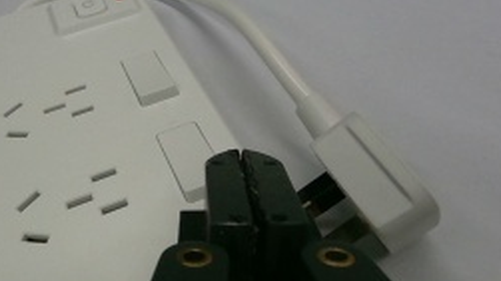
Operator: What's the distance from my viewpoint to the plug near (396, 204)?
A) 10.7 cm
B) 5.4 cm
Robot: A)
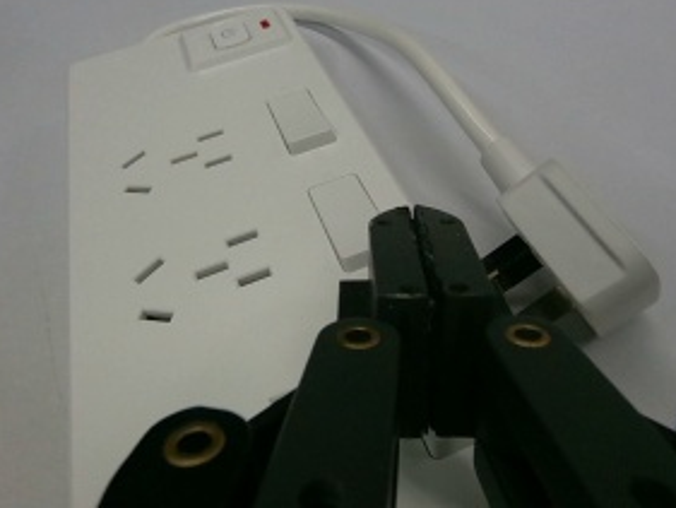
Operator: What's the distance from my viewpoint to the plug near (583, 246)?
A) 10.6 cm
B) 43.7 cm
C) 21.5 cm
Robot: A)
